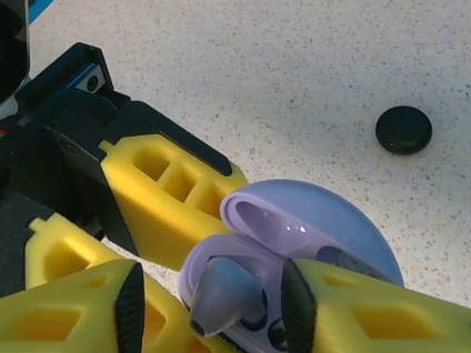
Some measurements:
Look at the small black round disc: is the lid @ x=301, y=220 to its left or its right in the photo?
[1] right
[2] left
2
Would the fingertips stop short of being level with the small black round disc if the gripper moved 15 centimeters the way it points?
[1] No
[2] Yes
2
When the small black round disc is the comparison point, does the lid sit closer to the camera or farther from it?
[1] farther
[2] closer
2
